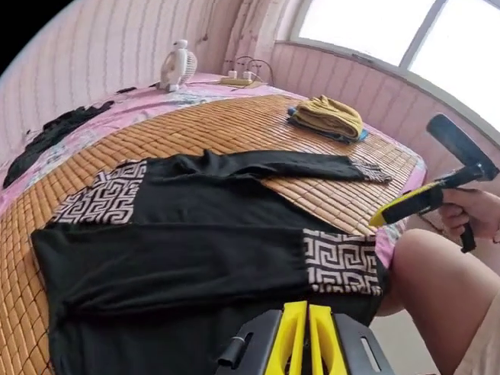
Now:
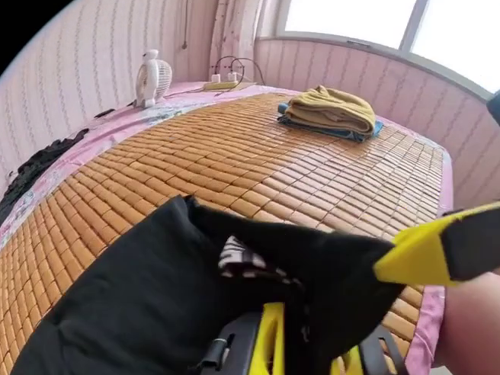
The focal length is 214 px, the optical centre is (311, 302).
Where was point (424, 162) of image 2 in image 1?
[397, 164]
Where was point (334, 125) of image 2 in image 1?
[329, 129]
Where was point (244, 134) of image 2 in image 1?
[260, 127]
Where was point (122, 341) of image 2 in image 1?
[185, 229]
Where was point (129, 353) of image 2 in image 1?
[191, 235]
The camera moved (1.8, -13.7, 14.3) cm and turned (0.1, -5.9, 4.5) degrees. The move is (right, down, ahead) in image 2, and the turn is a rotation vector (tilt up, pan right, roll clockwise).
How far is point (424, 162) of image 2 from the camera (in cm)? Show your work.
Same point in image 1: (397, 164)
Lens distortion: too large to triangulate
Estimated depth ≈ 53.8 cm
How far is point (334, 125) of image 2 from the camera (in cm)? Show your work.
Same point in image 1: (329, 129)
Lens distortion: too large to triangulate
Estimated depth ≈ 47.0 cm
